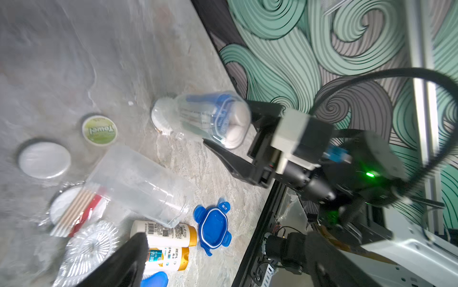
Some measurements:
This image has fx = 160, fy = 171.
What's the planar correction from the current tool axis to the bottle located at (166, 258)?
To line the gripper up with the bottle located at (166, 258) in its own frame, it should move 0.10 meters to the left and 0.20 meters down.
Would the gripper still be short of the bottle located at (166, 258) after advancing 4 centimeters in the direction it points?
yes
